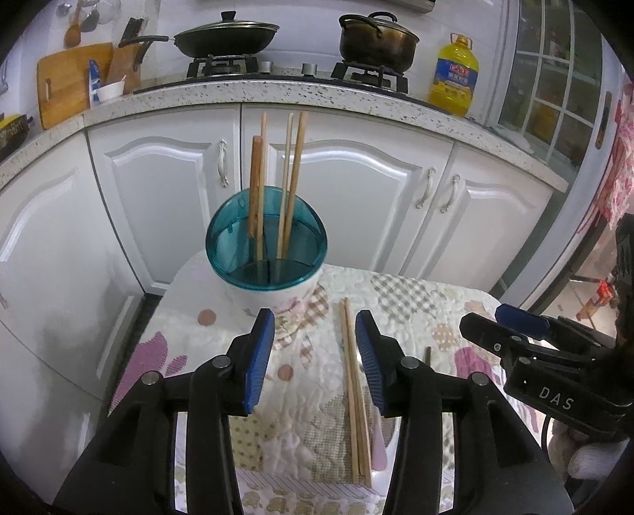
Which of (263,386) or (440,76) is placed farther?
(440,76)

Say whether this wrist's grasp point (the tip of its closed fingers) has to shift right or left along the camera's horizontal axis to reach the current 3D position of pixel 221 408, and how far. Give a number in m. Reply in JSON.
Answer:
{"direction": "left", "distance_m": 0.027}

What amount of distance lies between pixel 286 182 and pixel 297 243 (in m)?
0.07

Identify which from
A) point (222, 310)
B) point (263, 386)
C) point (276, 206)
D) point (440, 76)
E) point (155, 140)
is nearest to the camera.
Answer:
point (263, 386)

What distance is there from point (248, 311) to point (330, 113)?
1.216ft

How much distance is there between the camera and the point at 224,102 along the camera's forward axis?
0.35 metres

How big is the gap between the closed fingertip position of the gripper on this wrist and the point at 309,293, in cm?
10.7

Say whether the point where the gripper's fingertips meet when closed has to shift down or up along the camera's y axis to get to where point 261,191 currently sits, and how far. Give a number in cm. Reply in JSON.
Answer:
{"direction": "up", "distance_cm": 10.9}

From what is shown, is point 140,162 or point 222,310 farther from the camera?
point 140,162

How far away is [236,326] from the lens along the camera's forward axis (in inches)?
11.42

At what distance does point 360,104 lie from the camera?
1.182ft

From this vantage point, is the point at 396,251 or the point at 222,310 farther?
the point at 396,251

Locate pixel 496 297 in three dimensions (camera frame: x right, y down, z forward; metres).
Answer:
(0.731, 0.154, 0.768)

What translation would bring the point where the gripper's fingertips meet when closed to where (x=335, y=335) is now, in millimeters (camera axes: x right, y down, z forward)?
(28, 62, 169)

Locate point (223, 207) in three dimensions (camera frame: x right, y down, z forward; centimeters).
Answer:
(-9.5, -5.4, 24.1)

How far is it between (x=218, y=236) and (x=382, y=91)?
0.50m

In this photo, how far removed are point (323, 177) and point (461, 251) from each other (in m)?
0.46

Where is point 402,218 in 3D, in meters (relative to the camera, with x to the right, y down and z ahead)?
(0.214, -0.099, 0.557)

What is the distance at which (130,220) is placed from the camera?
1.825 feet

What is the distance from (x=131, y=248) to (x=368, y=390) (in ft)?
2.55

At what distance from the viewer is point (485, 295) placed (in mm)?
379

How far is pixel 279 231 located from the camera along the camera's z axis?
273mm

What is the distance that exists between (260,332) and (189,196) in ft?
1.73

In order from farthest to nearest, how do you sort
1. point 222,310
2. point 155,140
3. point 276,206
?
1. point 155,140
2. point 222,310
3. point 276,206

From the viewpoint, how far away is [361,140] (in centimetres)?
43.1

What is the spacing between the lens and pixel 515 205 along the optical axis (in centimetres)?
50.3

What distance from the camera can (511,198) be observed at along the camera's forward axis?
49.1 centimetres
